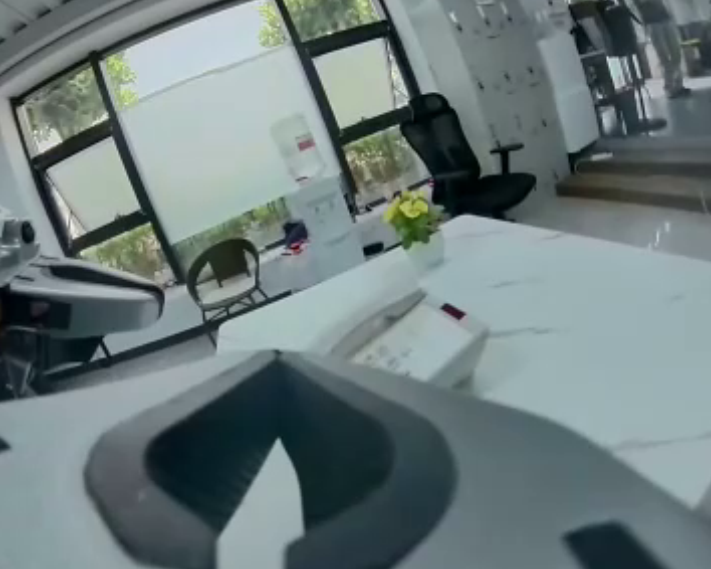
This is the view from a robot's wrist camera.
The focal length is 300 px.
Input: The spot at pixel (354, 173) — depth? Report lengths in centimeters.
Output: Roughly 257.9 centimeters
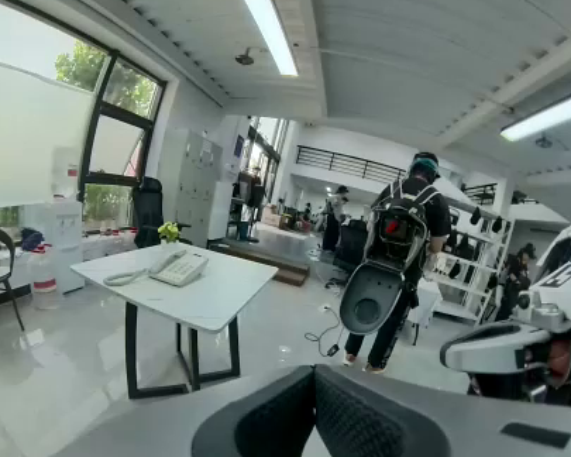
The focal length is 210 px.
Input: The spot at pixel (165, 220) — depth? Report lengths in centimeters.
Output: Roughly 277.9 centimeters
